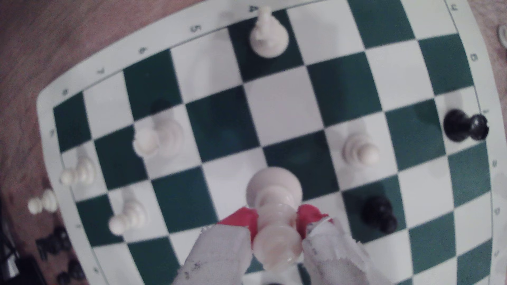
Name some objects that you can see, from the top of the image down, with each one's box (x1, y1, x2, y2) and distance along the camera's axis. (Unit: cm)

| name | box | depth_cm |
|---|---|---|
| green and white chessboard | [37, 0, 507, 285] | 18.3 |
| black chess piece | [443, 109, 489, 142] | 16.5 |
| black chess piece | [361, 196, 397, 234] | 17.5 |
| black chess piece | [36, 227, 72, 261] | 19.7 |

